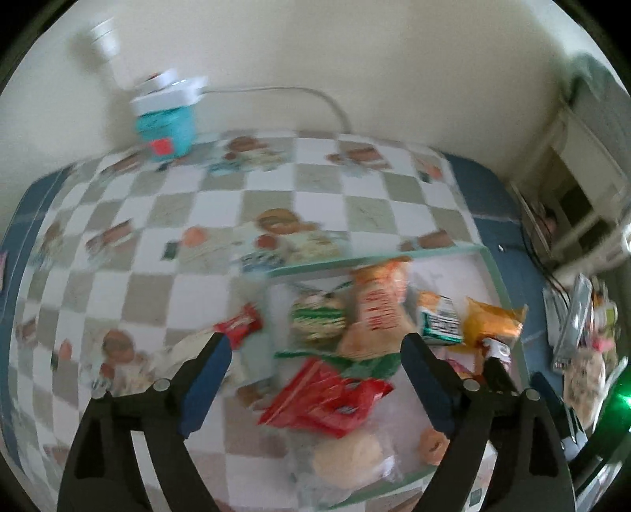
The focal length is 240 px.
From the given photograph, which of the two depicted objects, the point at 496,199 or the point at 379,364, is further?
the point at 496,199

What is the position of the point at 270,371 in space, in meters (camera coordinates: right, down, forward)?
(-0.042, 0.094, 0.212)

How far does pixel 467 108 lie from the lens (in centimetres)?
31.1

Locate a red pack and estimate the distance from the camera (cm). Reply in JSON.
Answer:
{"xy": [331, 398], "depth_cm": 14.2}

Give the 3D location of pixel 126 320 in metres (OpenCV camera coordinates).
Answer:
(-0.211, 0.056, 0.208)

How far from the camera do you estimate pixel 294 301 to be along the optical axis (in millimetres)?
240

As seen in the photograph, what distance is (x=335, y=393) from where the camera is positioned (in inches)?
5.64

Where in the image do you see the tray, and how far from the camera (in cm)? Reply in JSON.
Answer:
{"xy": [354, 262], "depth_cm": 24.4}

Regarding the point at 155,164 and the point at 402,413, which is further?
the point at 155,164

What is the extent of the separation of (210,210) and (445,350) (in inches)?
12.52

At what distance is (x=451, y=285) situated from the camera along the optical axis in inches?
10.75

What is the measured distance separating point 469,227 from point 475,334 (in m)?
0.196

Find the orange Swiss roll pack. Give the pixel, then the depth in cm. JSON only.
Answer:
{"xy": [379, 311], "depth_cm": 18.1}

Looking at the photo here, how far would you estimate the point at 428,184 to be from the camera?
1.160 feet

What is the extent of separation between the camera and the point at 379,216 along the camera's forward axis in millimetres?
307

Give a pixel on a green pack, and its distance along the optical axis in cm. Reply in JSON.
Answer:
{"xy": [315, 318], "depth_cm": 21.0}

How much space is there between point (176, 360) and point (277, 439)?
0.389 feet

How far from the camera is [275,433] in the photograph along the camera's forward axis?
0.186 m

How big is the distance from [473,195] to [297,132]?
33.9cm

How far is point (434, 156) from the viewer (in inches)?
15.02

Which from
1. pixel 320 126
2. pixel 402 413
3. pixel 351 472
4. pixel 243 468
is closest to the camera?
pixel 351 472
